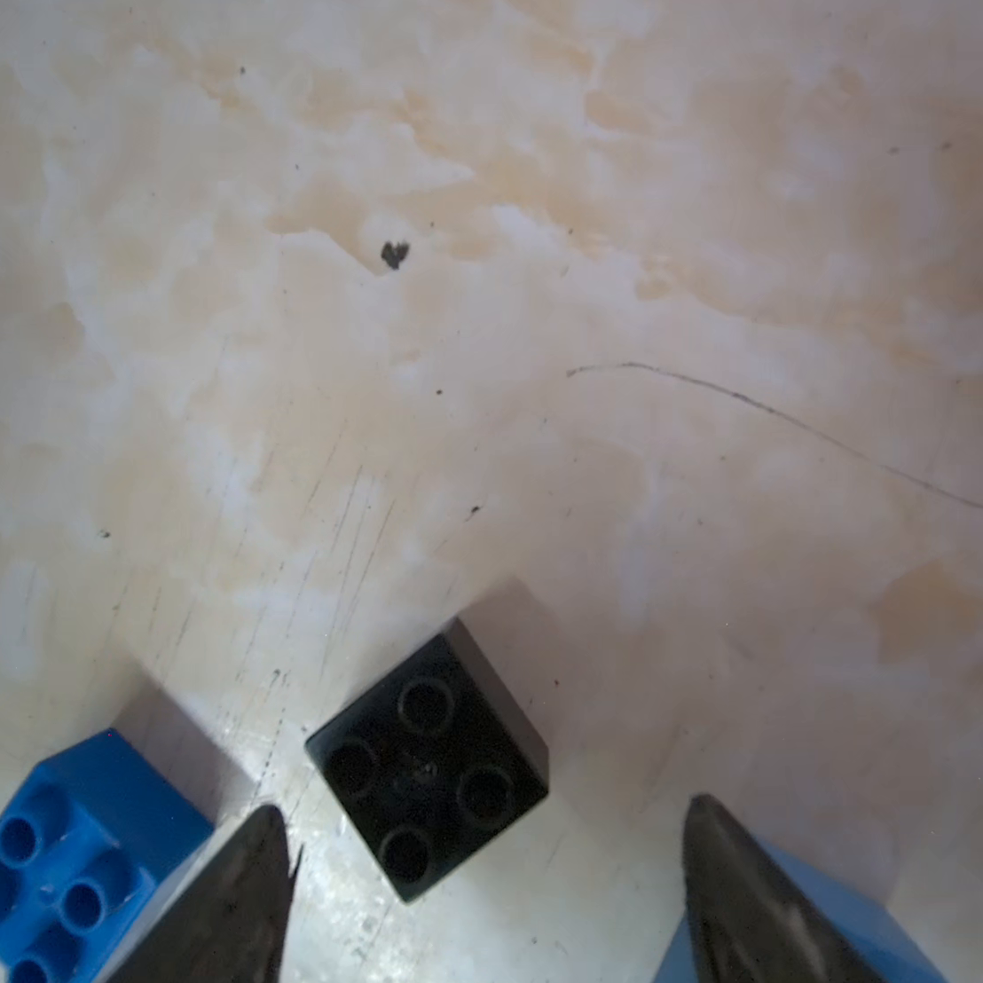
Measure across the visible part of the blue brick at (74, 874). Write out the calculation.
Actual span: about 3.0 cm
Edges: (0, 816), (134, 921)
Apparent span = sqrt((134 - 0)^2 + (921 - 816)^2) = 170 px
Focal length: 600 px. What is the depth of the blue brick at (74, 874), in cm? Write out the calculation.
Depth = focal length * actual span / apparent span = 600 * 3.0 / 170 = 10.6 cm
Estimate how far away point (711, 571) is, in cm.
11.8
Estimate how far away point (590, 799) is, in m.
0.12
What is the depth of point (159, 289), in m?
0.13
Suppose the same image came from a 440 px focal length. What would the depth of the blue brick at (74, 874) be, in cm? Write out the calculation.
Depth = focal length * actual span / apparent span = 440 * 3.0 / 170 = 7.8 cm
